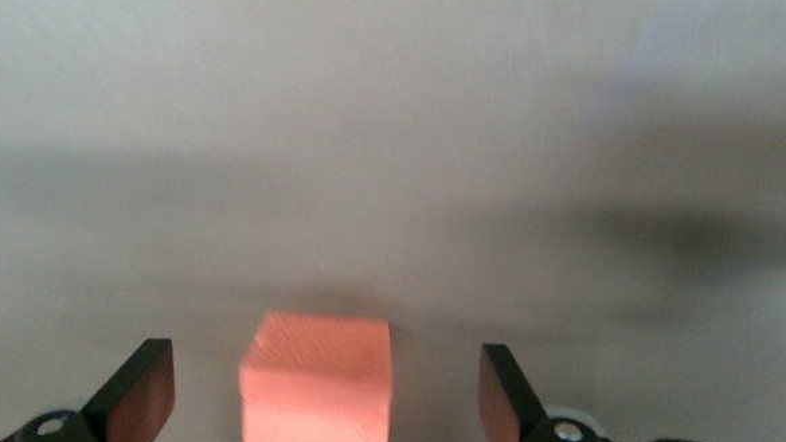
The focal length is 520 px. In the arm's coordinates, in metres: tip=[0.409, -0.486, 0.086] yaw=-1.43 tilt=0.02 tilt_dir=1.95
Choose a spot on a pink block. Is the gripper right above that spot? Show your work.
Pink block: pixel (316, 372)
Spot straight below the gripper: (342, 283)
Gap right in the image ≈ -0.008 m
Gap up in the image ≈ -0.019 m
Image right, in the arm's axes = (cos(yaw), sin(yaw)) = (cos(-1.43), sin(-1.43)) = (0.140, -0.990)
Image up, in the arm's axes = (-sin(yaw), cos(yaw)) = (0.990, 0.140)
Move = gap right · image right + gap up · image up = -0.008 · (0.140, -0.990) + (-0.019) · (0.990, 0.140) = (-0.020, 0.005) m
Target = tip + move = (0.409, -0.486) + (-0.020, 0.005) = (0.389, -0.481) m
Distance to move = √((-0.020)² + 0.005²) = 0.021 m
Lined up (within 0.02 m)? 0.021 ≥ 0.02, so no
